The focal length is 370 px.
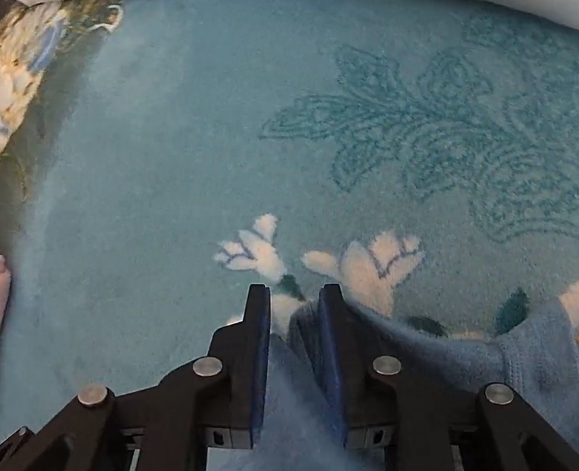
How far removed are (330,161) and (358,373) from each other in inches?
4.17

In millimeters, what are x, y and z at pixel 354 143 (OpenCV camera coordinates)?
(29, -41, 162)

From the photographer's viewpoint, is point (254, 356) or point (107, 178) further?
point (107, 178)

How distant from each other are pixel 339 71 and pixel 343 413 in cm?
15.3

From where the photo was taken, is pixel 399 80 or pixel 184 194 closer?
pixel 399 80

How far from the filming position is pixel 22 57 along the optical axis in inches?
11.86

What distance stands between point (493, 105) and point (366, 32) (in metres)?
0.074

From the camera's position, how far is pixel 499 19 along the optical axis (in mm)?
141

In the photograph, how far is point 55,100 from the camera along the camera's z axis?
0.831 ft

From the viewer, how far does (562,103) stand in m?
0.127

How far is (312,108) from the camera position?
0.171 m

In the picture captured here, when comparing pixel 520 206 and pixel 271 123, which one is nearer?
pixel 520 206

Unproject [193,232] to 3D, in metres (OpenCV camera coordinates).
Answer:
(-0.048, -0.001, 0.184)

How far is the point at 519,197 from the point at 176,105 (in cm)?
18.6

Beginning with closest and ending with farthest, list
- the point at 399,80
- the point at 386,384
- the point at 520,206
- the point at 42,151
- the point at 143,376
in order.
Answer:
the point at 386,384 → the point at 520,206 → the point at 399,80 → the point at 143,376 → the point at 42,151

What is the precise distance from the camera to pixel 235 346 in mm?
92

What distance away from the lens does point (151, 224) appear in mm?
195

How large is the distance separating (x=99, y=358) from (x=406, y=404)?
0.628 ft

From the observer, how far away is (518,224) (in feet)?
0.432

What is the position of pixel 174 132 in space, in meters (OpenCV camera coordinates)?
(-0.066, -0.058, 0.198)

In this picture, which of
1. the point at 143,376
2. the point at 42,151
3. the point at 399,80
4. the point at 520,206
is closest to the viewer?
the point at 520,206

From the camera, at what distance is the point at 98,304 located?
20.1cm

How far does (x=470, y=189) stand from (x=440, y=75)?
5.6 centimetres
